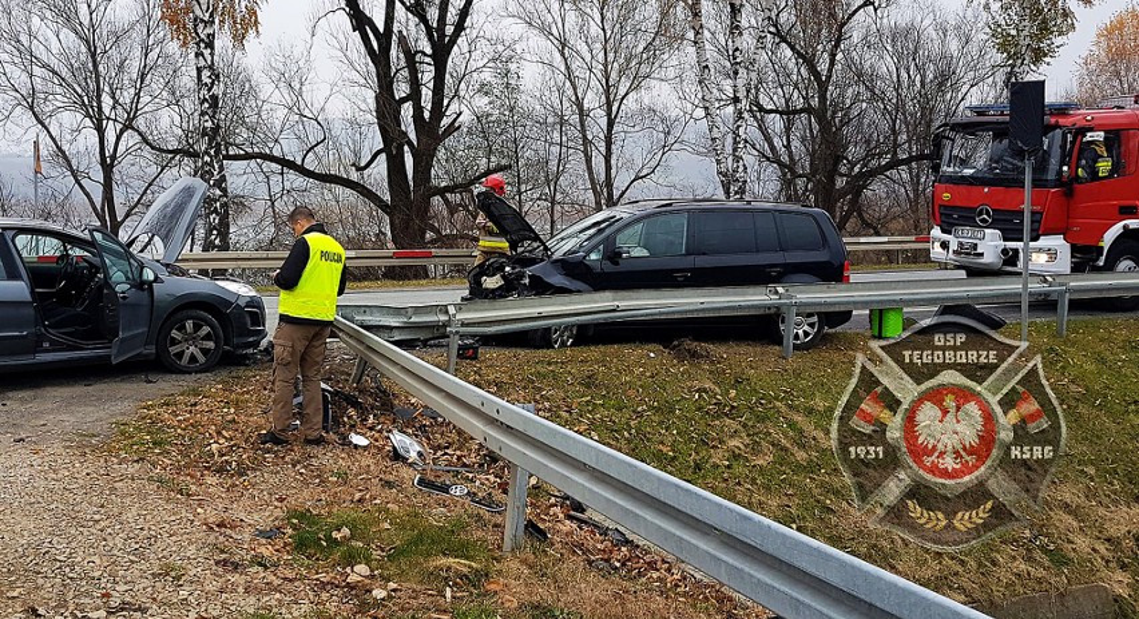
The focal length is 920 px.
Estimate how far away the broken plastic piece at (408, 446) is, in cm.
724.2
